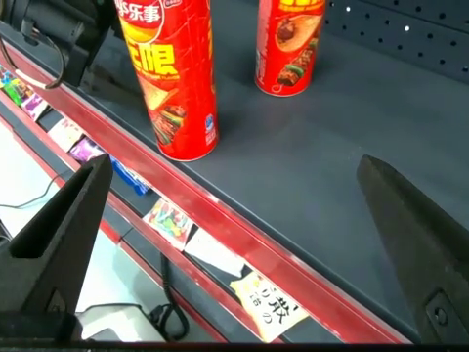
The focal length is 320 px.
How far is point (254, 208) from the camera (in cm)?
29.4
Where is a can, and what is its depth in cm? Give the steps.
Location: (289, 18)
Edge pixels: (257, 46), (316, 49)
Apparent size = √((316 - 257)² + (49 - 46)²) = 59 px
Actual size ≈ 5.8 cm
Distance = focal length · actual size / apparent size = 320 · 5.8 / 59 = 31.5 cm
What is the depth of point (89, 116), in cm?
40.1
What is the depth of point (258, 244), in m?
0.285
